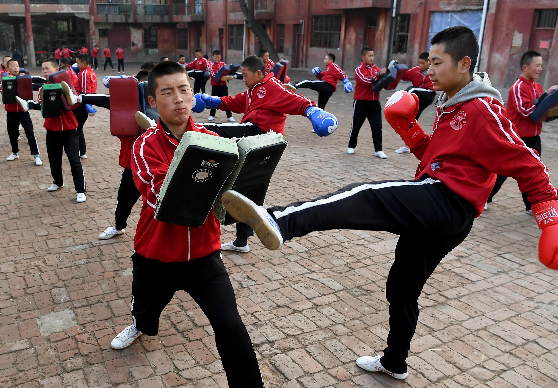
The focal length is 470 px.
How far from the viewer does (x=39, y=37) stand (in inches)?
1425

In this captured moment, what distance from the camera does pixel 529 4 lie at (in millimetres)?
15906

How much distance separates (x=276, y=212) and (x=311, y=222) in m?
0.18

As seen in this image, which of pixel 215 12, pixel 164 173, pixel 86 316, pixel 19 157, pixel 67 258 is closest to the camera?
pixel 164 173

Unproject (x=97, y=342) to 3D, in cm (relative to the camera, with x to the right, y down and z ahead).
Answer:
(-130, 106, 340)

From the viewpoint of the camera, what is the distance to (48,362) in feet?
10.4

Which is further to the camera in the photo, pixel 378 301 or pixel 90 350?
pixel 378 301

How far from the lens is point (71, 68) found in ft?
29.3

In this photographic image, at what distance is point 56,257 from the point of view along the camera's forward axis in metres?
4.74

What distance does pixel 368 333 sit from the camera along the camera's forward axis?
11.8 feet

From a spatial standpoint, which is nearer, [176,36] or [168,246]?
[168,246]

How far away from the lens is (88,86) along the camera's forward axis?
26.3 feet

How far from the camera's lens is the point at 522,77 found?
20.7 feet

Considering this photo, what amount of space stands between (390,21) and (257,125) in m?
18.4

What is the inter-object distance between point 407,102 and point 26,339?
3.13 m

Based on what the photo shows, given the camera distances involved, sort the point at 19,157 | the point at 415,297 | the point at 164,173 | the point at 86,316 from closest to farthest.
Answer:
1. the point at 164,173
2. the point at 415,297
3. the point at 86,316
4. the point at 19,157

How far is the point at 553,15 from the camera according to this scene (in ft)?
51.0

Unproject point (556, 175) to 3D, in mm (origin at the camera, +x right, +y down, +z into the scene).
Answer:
(4754, -314, 8102)

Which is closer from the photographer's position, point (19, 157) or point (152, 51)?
point (19, 157)

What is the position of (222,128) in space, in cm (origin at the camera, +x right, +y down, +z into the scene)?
(-59, -69, 494)

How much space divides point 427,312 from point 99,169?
6.10 m

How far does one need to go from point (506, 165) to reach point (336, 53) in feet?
77.2

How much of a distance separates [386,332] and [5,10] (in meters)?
34.3
